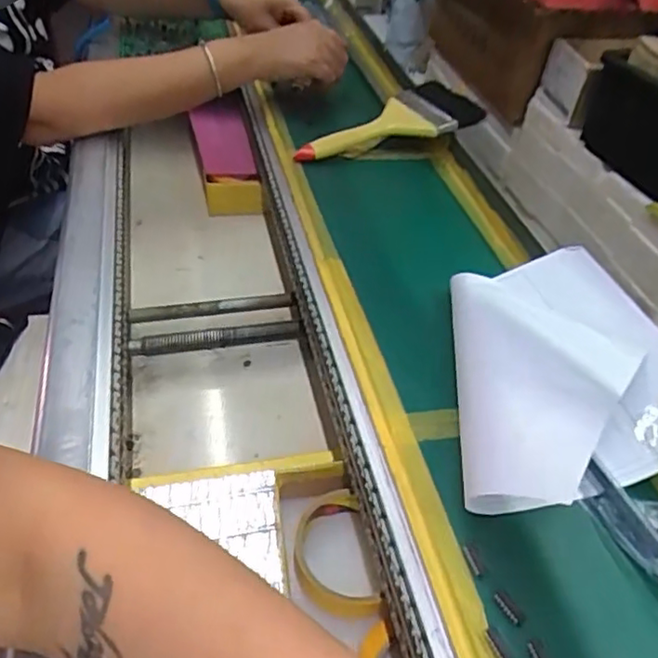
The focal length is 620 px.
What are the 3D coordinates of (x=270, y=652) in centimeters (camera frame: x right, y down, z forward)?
(-2.3, 12.8, 24.7)

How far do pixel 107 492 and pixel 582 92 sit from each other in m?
0.544

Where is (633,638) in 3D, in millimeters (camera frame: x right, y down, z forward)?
(165, 168, 339)

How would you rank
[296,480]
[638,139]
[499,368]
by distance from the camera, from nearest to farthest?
[499,368], [296,480], [638,139]

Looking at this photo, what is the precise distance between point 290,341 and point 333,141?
243 mm

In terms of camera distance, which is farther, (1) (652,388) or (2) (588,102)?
(2) (588,102)

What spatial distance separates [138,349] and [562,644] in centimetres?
42.7

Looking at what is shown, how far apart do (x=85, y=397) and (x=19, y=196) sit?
58.3 cm

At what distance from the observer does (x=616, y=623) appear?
343mm

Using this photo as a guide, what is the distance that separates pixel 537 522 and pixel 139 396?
37.3 centimetres

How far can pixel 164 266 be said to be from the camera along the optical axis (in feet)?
2.422

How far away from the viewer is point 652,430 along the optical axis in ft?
1.382

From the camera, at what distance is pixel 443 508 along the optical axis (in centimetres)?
37.7

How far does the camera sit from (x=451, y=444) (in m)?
0.419

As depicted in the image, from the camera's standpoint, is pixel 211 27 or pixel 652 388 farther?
pixel 211 27

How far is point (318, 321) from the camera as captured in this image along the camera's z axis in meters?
0.525

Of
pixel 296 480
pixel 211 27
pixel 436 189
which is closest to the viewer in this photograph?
pixel 296 480

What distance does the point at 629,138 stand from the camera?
542 millimetres

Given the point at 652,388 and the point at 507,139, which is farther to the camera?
the point at 507,139

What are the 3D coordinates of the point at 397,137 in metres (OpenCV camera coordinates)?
(0.077, -0.217, 0.707)

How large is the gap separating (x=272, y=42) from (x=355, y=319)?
45.2cm

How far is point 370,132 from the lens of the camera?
0.704 metres

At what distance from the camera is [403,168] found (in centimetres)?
71.7
